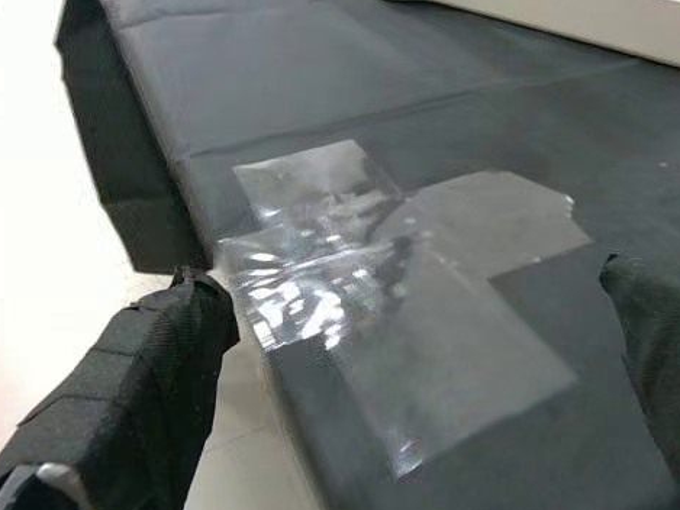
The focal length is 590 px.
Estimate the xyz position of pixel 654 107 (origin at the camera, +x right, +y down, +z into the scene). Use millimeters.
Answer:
(157, -73, 278)

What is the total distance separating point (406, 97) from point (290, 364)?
7.02 inches

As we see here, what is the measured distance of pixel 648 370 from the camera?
87mm

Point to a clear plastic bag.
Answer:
(390, 274)

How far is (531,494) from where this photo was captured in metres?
0.132

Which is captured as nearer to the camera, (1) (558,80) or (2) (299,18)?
(1) (558,80)

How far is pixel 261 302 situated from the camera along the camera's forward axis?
18.9 cm

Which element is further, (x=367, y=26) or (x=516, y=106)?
(x=367, y=26)

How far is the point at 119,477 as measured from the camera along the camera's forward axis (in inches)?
2.69

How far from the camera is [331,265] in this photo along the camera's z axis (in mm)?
199

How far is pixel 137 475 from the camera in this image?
0.237 feet

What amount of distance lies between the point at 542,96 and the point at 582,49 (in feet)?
0.265

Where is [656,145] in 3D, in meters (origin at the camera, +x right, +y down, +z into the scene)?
(0.141, -0.049, 0.250)

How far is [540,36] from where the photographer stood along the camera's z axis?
364 millimetres

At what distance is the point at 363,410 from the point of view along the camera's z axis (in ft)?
0.500

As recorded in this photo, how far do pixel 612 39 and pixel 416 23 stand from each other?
126mm

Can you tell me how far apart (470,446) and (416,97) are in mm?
201

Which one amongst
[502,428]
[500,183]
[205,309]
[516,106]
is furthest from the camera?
[516,106]
